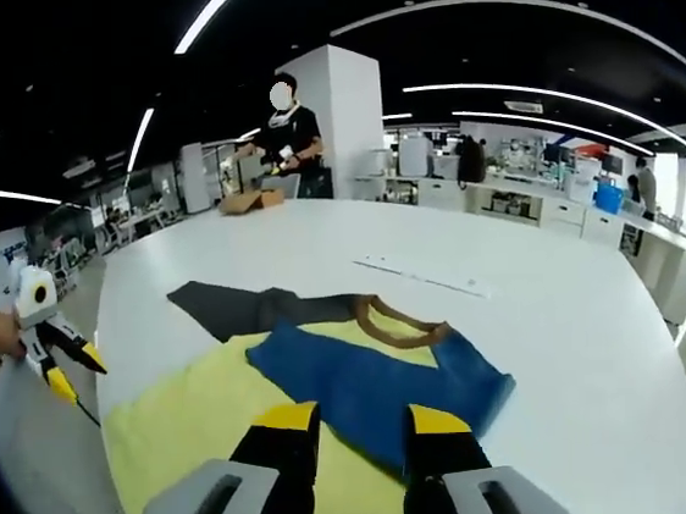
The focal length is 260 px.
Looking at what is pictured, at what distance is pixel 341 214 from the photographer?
103.0 centimetres

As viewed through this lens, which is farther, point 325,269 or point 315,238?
point 315,238

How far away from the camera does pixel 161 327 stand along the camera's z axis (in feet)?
1.239

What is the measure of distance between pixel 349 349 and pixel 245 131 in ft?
21.510

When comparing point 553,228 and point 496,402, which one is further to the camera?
point 553,228

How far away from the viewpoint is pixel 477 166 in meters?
1.955

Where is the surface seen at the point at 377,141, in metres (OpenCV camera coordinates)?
(0.443, -1.556, 3.184)

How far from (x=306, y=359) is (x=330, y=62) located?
123.14 inches

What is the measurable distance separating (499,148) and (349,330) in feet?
21.229

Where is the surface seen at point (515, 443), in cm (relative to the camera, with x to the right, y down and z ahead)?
(15.6, 16.5, 14.8)

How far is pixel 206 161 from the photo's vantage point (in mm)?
5254

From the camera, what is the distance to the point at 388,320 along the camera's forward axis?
34.3cm

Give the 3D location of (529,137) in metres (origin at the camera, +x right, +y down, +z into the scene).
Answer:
(4.165, -2.904, 4.333)

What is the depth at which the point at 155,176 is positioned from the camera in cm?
452.8

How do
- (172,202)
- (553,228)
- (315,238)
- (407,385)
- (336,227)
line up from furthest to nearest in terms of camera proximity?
(172,202) > (553,228) > (336,227) > (315,238) > (407,385)

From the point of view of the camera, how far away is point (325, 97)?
2551mm

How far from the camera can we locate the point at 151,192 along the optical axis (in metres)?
4.519

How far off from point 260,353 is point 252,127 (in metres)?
6.441

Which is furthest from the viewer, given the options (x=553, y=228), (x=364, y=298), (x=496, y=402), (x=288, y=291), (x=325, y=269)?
(x=553, y=228)

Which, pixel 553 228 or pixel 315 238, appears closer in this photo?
pixel 315 238

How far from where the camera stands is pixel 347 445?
18.1cm

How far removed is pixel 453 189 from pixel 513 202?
279.3 cm

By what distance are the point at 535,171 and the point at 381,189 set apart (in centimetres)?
390.0
